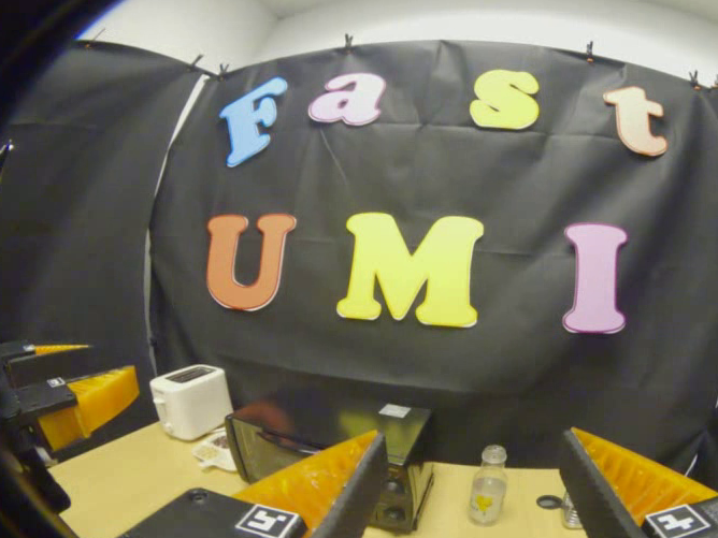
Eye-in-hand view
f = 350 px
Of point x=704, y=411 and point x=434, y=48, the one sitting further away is point x=434, y=48.
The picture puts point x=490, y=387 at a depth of 70.9 cm.
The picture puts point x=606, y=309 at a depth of 62.7 cm.
